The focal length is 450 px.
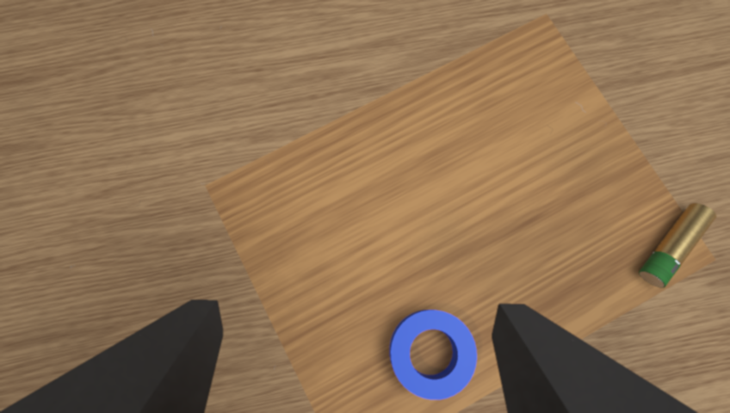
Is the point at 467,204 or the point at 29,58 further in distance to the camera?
the point at 29,58

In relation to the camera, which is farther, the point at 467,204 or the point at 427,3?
the point at 427,3

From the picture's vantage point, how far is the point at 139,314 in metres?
0.322

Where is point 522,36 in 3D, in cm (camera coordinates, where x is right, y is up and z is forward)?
(12.6, 13.7, 36.5)

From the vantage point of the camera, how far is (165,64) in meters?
0.360

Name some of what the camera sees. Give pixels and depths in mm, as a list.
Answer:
- battery [677,244]: 315 mm

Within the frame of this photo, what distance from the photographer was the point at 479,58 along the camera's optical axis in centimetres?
36.1

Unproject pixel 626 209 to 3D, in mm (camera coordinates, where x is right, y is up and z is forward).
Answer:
(194, -2, 337)

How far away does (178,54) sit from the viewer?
36.2 centimetres

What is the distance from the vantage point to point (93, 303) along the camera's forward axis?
0.323m

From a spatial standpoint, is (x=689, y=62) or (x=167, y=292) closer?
(x=167, y=292)

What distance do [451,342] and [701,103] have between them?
27.1cm

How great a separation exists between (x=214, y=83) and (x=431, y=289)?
230 millimetres

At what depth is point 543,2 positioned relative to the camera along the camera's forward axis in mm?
372

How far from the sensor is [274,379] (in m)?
0.314

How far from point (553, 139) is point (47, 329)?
1.292 ft

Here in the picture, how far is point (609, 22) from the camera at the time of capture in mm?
368

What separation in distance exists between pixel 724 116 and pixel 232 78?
1.262 ft
